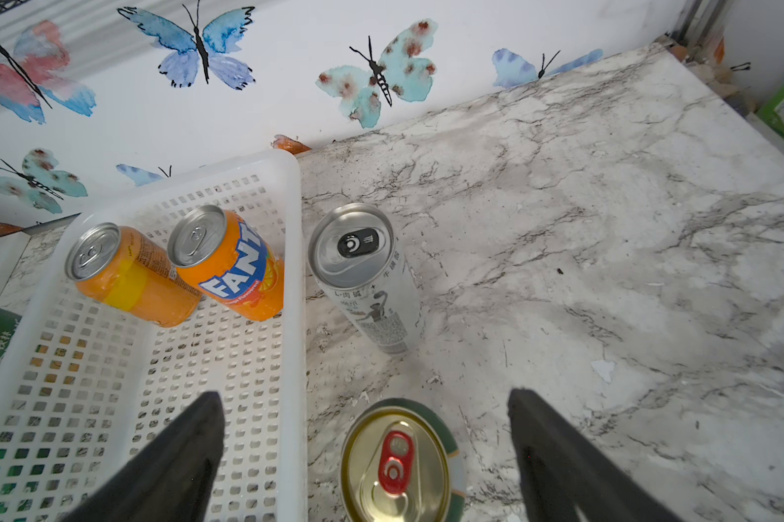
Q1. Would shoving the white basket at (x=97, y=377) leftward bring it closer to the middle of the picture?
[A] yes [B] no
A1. [B]

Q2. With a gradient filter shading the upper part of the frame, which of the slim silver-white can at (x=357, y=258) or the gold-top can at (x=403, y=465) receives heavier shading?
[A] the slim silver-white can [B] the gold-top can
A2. [A]

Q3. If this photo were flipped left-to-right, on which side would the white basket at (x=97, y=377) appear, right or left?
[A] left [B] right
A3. [B]

